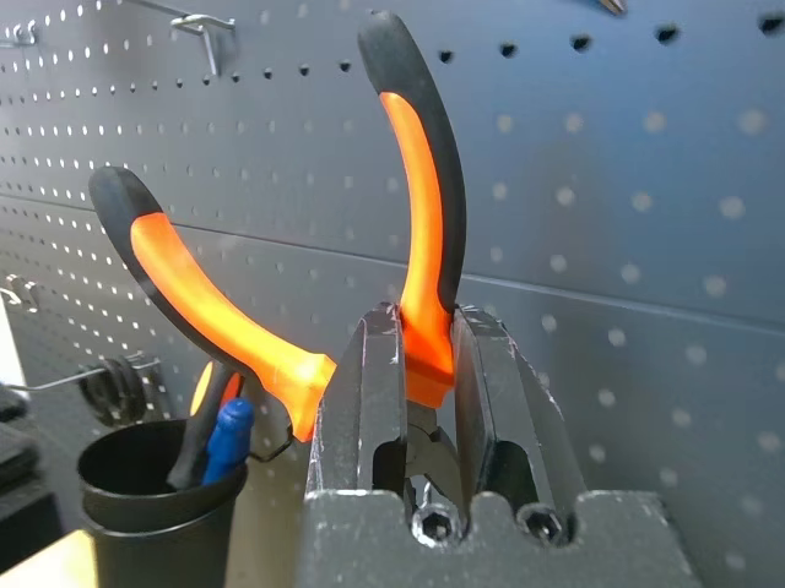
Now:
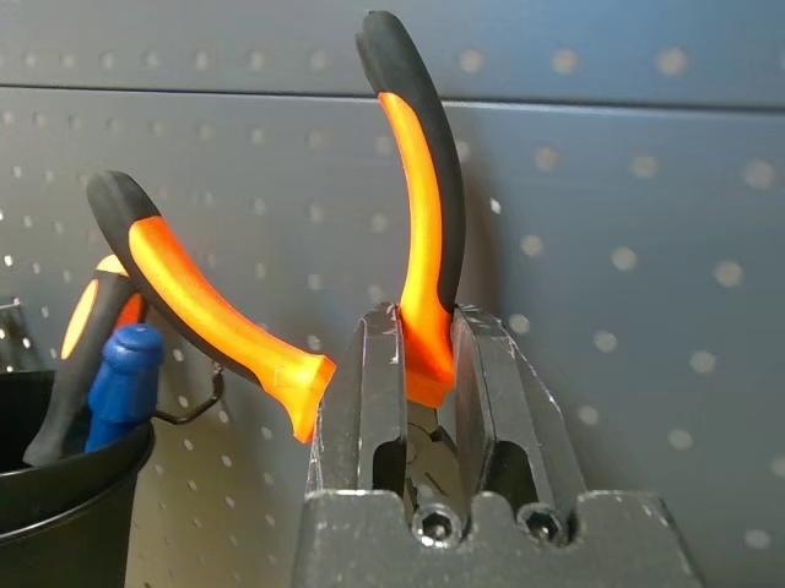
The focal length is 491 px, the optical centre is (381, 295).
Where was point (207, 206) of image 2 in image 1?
[284, 314]
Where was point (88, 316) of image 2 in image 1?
[207, 388]
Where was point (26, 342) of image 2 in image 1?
[162, 388]
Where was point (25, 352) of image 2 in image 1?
[161, 394]
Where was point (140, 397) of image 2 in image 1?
[239, 448]
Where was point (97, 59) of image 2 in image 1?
[215, 212]
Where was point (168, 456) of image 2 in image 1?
[256, 480]
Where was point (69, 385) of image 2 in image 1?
[195, 433]
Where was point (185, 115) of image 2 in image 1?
[270, 255]
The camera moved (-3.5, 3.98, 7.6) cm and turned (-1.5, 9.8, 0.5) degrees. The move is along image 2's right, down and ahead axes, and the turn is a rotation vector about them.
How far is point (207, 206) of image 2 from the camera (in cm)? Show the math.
Same point in image 1: (284, 314)
Lens distortion: small
Without the rotation = (284, 314) rotated by (1.5, -9.8, -0.5) degrees = (193, 303)
Shift in y = 303 − 206 = 97 px
Pixels from centre = 303 − 295 = 8 px
Depth = (focal length × move down − pixels from centre × move ahead) / shift = (491 × 3.98 − 8 × 7.6) / 97 = (1954.18 − 60.8) / 97 = 1893.38 / 97 = 19.5 cm
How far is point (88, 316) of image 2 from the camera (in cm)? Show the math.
Same point in image 1: (207, 388)
Lens distortion: small
Without the rotation = (207, 388) rotated by (1.5, -9.8, -0.5) degrees = (107, 384)
Shift in y = 384 − 316 = 68 px
Pixels from centre = 384 − 295 = 89 px
Depth = (focal length × move down − pixels from centre × move ahead) / shift = (491 × 3.98 − 89 × 7.6) / 68 = (1954.18 − 676.4) / 68 = 1277.78 / 68 = 18.8 cm
